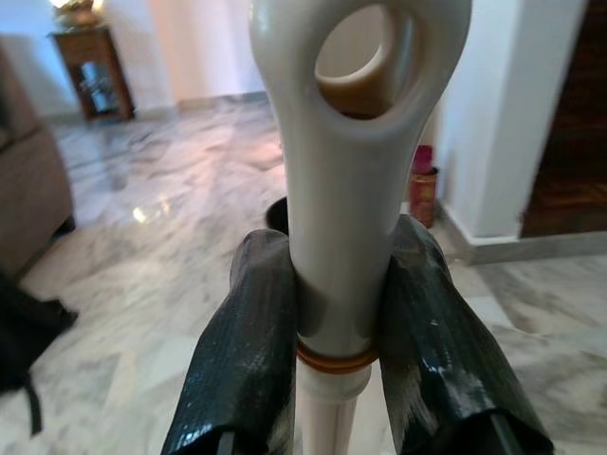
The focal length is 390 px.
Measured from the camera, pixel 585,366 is 94 cm away.
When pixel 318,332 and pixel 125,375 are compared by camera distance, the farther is pixel 125,375.
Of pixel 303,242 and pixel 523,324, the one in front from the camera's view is pixel 303,242.
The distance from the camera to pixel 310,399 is 11 cm.
